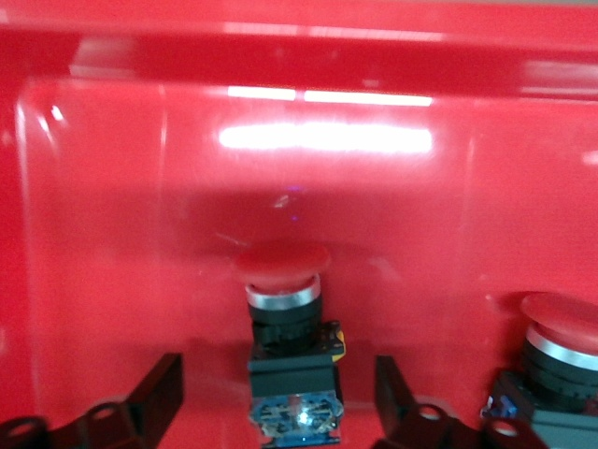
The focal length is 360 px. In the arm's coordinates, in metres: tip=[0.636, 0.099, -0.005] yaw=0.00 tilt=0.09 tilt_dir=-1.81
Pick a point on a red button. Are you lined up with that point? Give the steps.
Red button: pixel (285, 327)
Spot straight below the gripper: (279, 365)
Error right in the image: about 0.005 m
Error up in the image: about 0.032 m
Image right, in the arm's axes = (cos(yaw), sin(yaw)) = (cos(0.00), sin(0.00)) = (1.000, 0.000)
Image up, in the arm's axes = (-sin(yaw), cos(yaw)) = (0.000, 1.000)
Move = error right * image right + error up * image up = 0.005 * (1.000, 0.000) + 0.032 * (0.000, 1.000) = (0.005, 0.032) m
New position = tip + move = (0.636, 0.099) + (0.005, 0.032) = (0.641, 0.131) m
Distance to move = sqrt(0.005^2 + 0.032^2) = 0.032 m
Lined up (within 0.02 m)? 0.032 >= 0.02, so no
